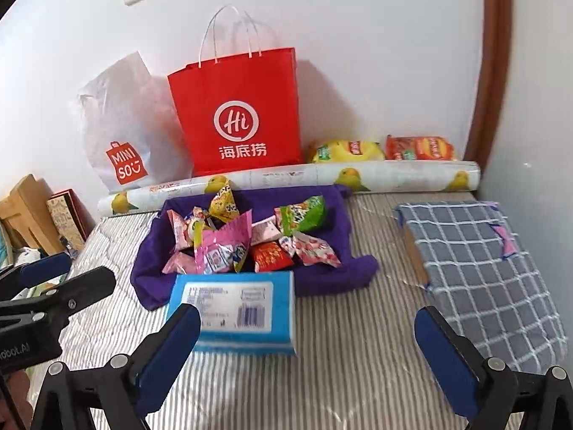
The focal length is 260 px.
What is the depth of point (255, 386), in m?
0.262
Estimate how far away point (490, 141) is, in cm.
53.0
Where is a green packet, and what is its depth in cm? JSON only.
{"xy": [303, 217], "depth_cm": 39.5}
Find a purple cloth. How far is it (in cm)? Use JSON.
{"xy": [153, 285], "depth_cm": 33.0}
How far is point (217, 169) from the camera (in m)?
0.509
